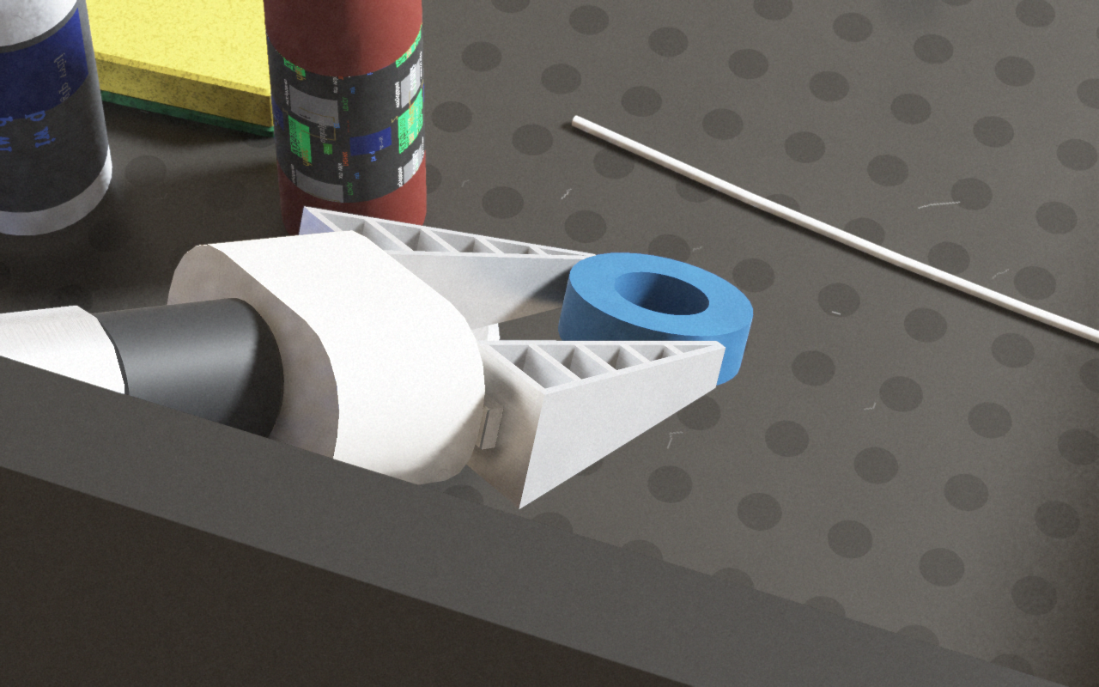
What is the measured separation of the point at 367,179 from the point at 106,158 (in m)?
0.123

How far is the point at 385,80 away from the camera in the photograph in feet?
3.710

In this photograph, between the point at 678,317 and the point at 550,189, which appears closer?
the point at 678,317

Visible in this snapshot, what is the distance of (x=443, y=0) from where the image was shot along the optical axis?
51.22 inches

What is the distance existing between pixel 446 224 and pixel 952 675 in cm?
77.9

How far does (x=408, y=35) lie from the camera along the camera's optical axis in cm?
112.4

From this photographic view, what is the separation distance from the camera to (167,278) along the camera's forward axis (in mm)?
1208

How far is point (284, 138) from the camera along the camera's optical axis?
1169 mm

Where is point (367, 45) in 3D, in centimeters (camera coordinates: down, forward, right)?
(-11.1, 111.0, -6.8)

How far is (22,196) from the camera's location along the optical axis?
1.199m

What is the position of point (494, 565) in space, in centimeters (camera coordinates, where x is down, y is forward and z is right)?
(3.5, 47.2, -0.9)

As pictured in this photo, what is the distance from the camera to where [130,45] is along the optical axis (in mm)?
1243

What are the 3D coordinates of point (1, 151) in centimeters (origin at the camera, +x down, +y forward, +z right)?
(-7.6, 117.7, -21.6)

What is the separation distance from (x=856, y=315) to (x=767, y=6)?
0.559 ft

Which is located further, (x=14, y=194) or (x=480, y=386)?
(x=14, y=194)

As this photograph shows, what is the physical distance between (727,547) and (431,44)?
0.922ft

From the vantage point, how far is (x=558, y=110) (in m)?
1.265

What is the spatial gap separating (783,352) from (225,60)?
0.262 m

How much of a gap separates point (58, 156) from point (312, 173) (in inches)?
4.10

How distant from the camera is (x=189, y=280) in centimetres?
90.4

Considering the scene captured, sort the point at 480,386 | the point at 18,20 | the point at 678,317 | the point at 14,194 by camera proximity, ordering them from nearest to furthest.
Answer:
the point at 480,386, the point at 678,317, the point at 18,20, the point at 14,194

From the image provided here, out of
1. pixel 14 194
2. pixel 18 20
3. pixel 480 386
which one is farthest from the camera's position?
pixel 14 194
